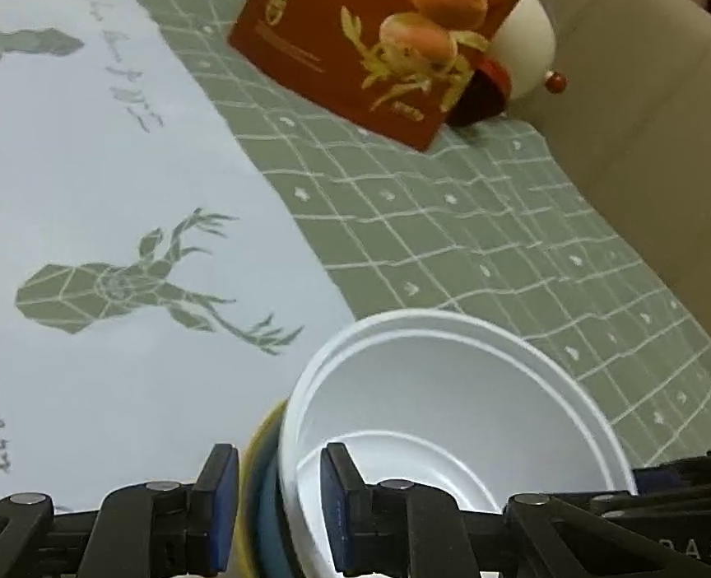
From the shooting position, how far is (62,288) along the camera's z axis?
30.6 centimetres

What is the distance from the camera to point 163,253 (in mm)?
362

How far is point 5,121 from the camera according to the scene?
14.64 inches

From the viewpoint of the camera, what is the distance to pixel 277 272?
0.40 metres

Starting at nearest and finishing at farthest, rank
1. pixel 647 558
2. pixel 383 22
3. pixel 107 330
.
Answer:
1. pixel 647 558
2. pixel 107 330
3. pixel 383 22

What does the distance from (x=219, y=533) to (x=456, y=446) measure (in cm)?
16.3

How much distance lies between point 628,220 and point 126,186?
68.1 cm

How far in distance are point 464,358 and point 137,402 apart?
158 mm

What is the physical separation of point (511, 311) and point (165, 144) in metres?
0.31

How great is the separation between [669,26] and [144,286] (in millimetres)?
795

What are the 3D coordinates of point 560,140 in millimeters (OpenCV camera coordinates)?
(310, -220, 869)

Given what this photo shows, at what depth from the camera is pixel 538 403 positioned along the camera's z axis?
242 millimetres

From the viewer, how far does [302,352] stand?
1.191 ft

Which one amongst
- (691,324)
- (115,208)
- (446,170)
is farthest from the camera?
(691,324)

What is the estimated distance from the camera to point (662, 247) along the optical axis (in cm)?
77.0

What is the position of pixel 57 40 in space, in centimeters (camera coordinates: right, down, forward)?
(-26.0, -22.6, 47.3)

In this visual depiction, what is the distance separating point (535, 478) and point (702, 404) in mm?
490

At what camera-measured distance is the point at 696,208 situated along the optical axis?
732 mm

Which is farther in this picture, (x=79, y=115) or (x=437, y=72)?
(x=437, y=72)

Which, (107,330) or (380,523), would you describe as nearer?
(380,523)

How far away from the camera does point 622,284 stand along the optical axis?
70.2 cm

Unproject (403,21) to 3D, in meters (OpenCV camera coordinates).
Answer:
(0.055, -0.273, 0.591)

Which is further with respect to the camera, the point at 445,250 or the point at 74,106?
the point at 445,250
